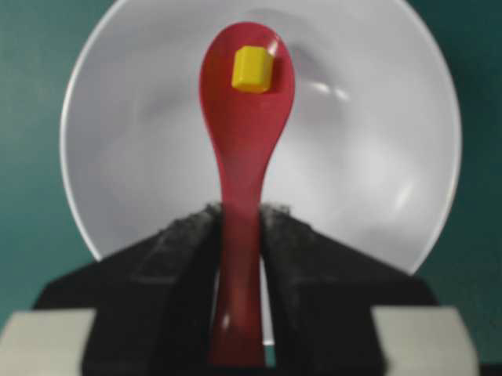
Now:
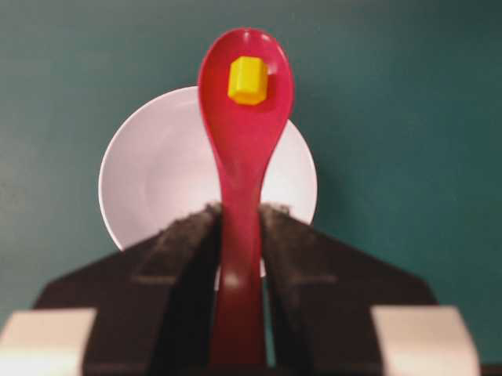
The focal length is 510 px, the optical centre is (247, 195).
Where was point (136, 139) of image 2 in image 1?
[114, 74]
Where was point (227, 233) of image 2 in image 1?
moved
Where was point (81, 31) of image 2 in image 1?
out of view
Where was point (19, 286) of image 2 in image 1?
[12, 287]
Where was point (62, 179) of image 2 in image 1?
[36, 128]
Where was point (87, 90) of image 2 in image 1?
out of view
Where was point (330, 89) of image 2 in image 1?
out of view
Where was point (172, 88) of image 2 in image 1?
out of view
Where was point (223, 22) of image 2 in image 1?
out of view
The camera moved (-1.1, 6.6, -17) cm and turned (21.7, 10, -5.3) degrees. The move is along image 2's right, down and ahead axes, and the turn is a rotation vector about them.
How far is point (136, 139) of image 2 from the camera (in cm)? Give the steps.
In image 1: (114, 74)
Lens distortion: small
Without the rotation = (114, 74) rotated by (-21.7, -10, 5.3) degrees = (20, 252)
Parallax in x = 20 − 136 = -116 px
Pixels from centre = 20 − 247 = -227 px
Depth = (focal length × move right − pixels from centre × move ahead) ÷ parallax = (510 × (-1.1) − (-227) × (-17)) ÷ (-116) = (-561 − 3859) ÷ (-116) = -4420 ÷ (-116) = 38.1 cm
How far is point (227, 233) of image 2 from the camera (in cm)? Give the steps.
In image 1: it moved, so can't triangulate
Depth by eye ≈ 16.1 cm
